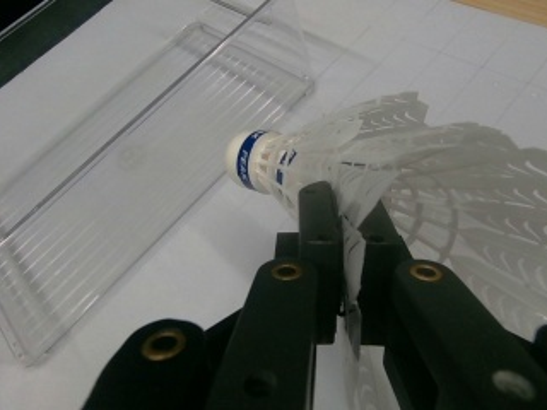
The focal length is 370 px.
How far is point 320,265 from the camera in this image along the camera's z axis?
81 mm

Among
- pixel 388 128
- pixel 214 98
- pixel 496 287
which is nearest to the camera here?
pixel 496 287

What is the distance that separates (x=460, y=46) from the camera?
0.243 meters

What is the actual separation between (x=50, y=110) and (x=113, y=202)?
13.7 centimetres

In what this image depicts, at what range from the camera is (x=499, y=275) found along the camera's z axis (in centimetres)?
13.7

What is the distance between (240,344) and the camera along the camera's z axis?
0.056 meters

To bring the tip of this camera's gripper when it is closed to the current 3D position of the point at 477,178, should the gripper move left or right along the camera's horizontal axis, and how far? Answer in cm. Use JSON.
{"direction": "right", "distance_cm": 6.3}

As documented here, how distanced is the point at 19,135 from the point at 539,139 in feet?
1.268

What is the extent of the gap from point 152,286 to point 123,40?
0.823ft

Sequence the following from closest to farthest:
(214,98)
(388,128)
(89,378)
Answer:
(388,128) → (89,378) → (214,98)

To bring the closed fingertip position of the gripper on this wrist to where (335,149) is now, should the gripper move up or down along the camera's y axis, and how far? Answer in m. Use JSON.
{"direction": "up", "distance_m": 0.028}

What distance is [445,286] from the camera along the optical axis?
0.220 feet

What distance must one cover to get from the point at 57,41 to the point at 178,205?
0.278 meters

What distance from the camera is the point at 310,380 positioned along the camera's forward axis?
0.052 m

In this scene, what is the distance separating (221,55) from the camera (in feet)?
1.005

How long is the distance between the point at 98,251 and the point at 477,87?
263mm

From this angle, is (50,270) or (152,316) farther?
(50,270)

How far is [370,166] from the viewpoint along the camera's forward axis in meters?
0.126

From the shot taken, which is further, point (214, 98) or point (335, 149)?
point (214, 98)

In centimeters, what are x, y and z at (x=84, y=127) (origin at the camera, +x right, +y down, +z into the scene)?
(-15.0, -6.2, 31.0)

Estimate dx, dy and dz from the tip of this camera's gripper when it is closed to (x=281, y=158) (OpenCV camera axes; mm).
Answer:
(-15, -26, 46)

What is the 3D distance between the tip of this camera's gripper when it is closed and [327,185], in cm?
1.6

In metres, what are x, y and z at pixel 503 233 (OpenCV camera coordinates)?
(0.091, 0.011, 0.140)

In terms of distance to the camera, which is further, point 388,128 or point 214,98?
point 214,98

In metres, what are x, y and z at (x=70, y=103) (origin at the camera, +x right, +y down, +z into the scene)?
(-0.172, -0.087, 0.332)

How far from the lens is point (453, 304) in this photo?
6.1 centimetres

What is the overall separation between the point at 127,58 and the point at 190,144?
13.3cm
